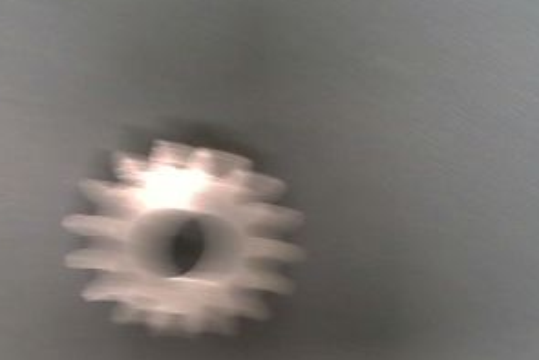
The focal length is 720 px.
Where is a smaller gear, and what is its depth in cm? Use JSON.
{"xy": [187, 251], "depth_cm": 15.7}
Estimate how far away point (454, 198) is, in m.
0.173
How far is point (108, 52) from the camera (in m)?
0.152
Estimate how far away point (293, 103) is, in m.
0.160
